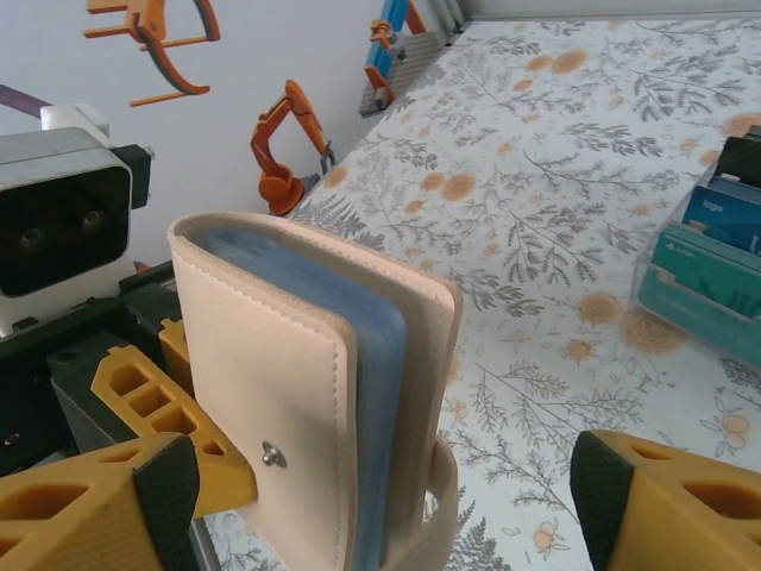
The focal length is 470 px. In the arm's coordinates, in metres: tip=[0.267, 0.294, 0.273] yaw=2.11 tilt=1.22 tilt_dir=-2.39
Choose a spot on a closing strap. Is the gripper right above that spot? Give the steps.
Closing strap: pixel (426, 552)
Where the gripper would land: (454, 499)
Offset right in the image ≈ -0.013 m
Offset up in the image ≈ -0.008 m
Image right, in the arm's axes = (cos(yaw), sin(yaw)) = (cos(2.11), sin(2.11)) = (-0.513, 0.858)
Image up, in the arm's axes = (-sin(yaw), cos(yaw)) = (-0.858, -0.513)
Move = offset right × image right + offset up × image up = -0.013 × (-0.513, 0.858) + (-0.008) × (-0.858, -0.513) = (0.014, -0.007) m
Target = tip + move = (0.267, 0.294) + (0.014, -0.007) = (0.281, 0.287) m
Distance to move = √(0.014² + (-0.007)²) = 0.016 m
Lined up (within 0.02 m)? 0.016 < 0.02, so yes
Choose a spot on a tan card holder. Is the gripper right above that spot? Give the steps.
Tan card holder: pixel (274, 357)
Where the gripper would land: (454, 499)
Offset right in the image ≈ -0.021 m
Offset up in the image ≈ 0.022 m
Image right, in the arm's axes = (cos(yaw), sin(yaw)) = (cos(2.11), sin(2.11)) = (-0.513, 0.858)
Image up, in the arm's axes = (-sin(yaw), cos(yaw)) = (-0.858, -0.513)
Move = offset right × image right + offset up × image up = -0.021 × (-0.513, 0.858) + 0.022 × (-0.858, -0.513) = (-0.008, -0.029) m
Target = tip + move = (0.267, 0.294) + (-0.008, -0.029) = (0.259, 0.265) m
Distance to move = √((-0.008)² + (-0.029)²) = 0.030 m
Lined up (within 0.02 m)? 0.030 ≥ 0.02, so no
